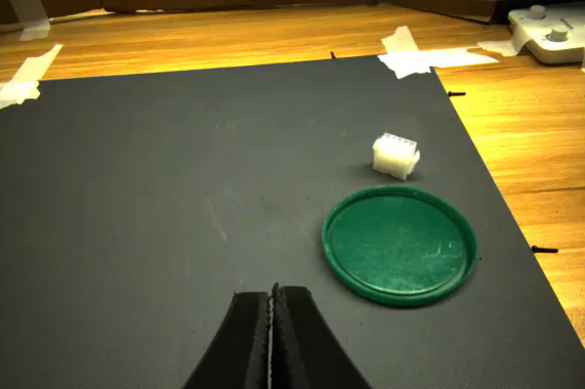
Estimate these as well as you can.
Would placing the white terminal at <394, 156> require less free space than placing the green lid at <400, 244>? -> Yes.
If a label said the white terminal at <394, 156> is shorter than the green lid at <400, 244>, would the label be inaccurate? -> No.
